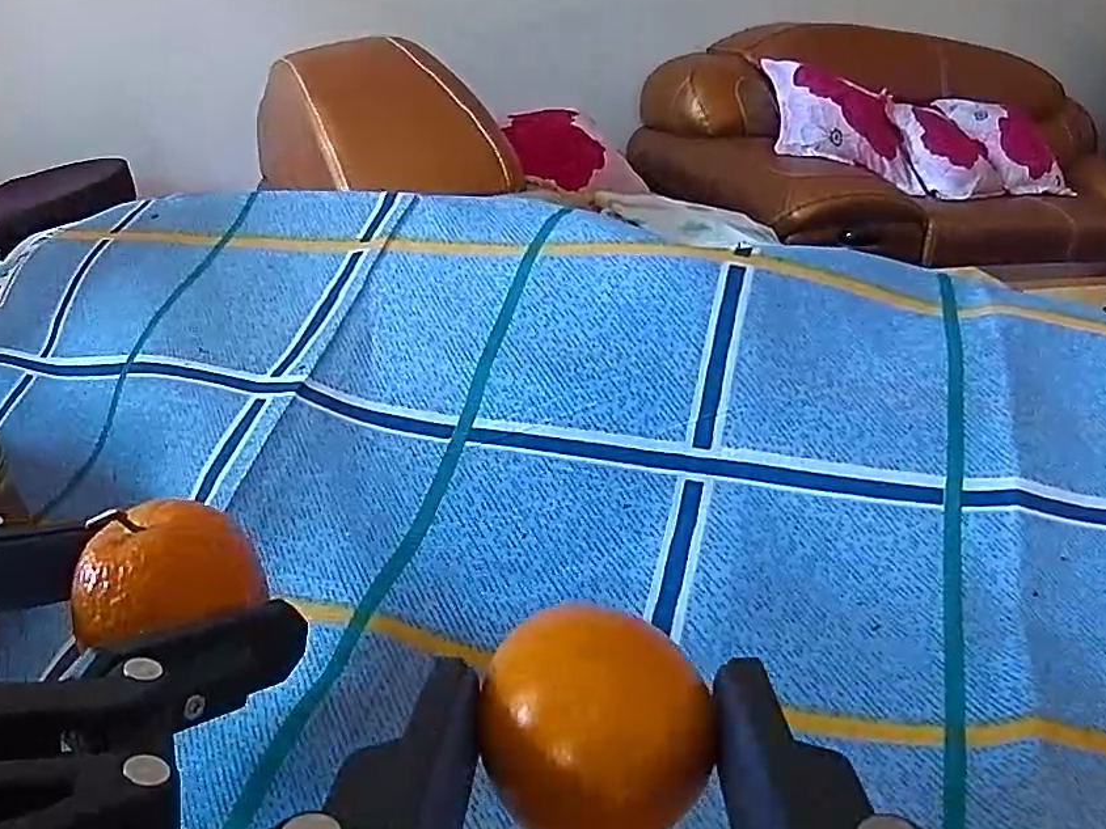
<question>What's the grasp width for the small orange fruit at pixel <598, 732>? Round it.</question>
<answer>4 centimetres</answer>
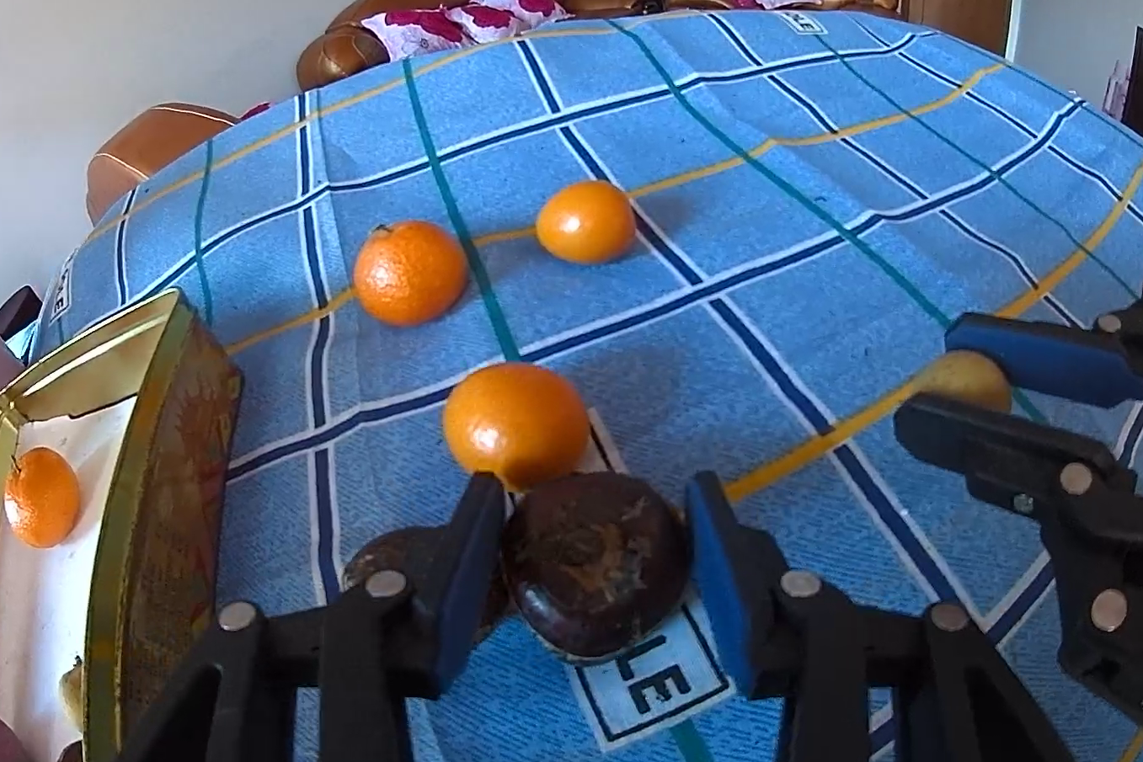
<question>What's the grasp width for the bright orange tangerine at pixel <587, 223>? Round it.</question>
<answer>4 centimetres</answer>
